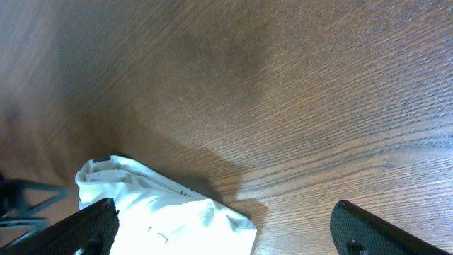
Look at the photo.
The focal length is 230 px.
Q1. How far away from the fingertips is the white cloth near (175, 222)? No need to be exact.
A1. The white cloth near (175, 222) is located 14 centimeters from the end effector's fingertips.

